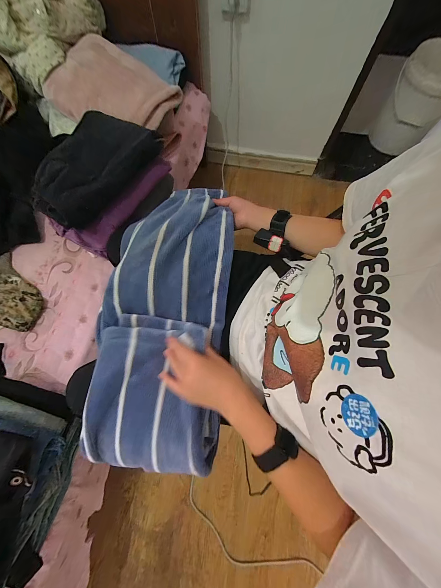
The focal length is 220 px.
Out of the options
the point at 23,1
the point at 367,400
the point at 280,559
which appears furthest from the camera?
the point at 280,559

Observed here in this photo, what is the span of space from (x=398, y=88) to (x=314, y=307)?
1533 mm

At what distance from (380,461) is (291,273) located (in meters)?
0.268

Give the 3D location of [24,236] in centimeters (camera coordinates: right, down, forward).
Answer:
(-58.2, -17.2, 66.1)

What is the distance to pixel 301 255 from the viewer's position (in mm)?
471

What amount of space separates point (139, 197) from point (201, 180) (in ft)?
3.028

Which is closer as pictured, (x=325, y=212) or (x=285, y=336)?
(x=285, y=336)

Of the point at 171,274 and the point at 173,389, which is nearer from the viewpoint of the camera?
the point at 173,389

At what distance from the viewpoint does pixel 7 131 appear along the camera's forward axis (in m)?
0.657

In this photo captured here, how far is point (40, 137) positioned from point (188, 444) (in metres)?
0.954

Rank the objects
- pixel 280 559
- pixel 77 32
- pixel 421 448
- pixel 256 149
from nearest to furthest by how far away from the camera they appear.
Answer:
1. pixel 421 448
2. pixel 77 32
3. pixel 280 559
4. pixel 256 149

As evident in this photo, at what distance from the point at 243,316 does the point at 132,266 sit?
240 mm

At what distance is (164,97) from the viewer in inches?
25.28

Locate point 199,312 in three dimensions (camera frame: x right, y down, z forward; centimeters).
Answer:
(-4.1, 3.6, 43.7)

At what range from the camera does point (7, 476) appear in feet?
1.178

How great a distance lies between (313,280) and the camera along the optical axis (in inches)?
9.81

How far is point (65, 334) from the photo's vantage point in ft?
1.908

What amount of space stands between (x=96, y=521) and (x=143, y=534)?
16.8cm

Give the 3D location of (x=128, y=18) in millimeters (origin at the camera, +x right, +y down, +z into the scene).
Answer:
(-313, -936, 757)

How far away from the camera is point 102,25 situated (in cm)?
69.8

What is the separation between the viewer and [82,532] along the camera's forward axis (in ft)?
1.932

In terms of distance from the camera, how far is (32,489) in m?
0.406

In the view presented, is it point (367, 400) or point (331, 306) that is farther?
point (331, 306)
